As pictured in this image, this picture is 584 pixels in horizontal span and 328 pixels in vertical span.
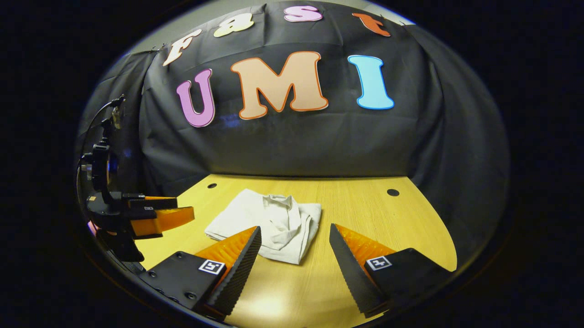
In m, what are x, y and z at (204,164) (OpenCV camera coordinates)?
(-0.517, -0.023, 0.749)

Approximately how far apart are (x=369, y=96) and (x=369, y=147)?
0.241 metres

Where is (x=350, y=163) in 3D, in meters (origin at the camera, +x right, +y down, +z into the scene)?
(0.250, -0.024, 0.595)

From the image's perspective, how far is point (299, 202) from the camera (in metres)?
0.521

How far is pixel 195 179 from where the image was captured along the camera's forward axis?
762mm

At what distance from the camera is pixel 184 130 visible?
600 mm

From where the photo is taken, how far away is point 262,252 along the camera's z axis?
300 millimetres

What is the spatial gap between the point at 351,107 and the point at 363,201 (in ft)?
1.325

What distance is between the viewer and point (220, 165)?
2.370ft

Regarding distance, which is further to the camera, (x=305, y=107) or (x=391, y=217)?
(x=305, y=107)

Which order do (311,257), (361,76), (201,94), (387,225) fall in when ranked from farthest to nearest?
(201,94), (361,76), (387,225), (311,257)

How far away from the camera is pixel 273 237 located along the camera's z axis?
0.330 m

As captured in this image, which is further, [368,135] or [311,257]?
[368,135]

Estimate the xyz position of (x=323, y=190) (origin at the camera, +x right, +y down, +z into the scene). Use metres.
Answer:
(0.125, 0.101, 0.578)

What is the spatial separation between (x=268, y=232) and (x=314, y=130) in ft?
1.446

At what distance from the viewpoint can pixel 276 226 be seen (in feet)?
1.206

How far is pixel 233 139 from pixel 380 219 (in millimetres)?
679

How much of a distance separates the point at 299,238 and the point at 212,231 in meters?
0.270

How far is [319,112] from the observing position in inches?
20.49

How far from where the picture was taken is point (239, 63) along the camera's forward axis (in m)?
0.427

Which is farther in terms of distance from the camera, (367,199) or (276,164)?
(276,164)

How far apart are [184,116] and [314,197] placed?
76.6cm

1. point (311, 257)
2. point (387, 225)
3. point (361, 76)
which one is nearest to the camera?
point (311, 257)
